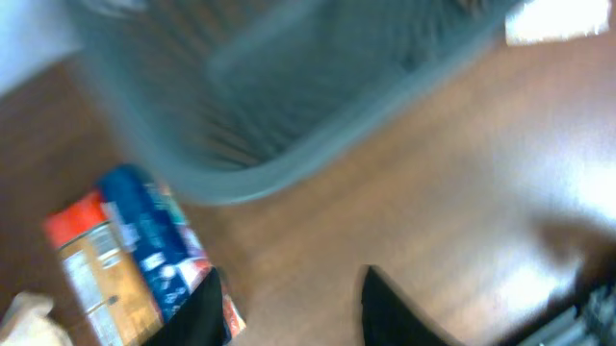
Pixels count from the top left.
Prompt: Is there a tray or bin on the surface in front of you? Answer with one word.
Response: Yes

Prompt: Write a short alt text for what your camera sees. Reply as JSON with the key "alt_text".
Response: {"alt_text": "Blurry view of a grey tray on a brown surface, with colourful packets lying beside it and dark gripper tips at the bottom edge"}

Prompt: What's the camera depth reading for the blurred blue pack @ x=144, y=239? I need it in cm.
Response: 39.3 cm

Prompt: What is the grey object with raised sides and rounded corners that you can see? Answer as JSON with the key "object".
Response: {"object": "tray"}

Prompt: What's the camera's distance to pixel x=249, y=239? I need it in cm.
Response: 44.7 cm

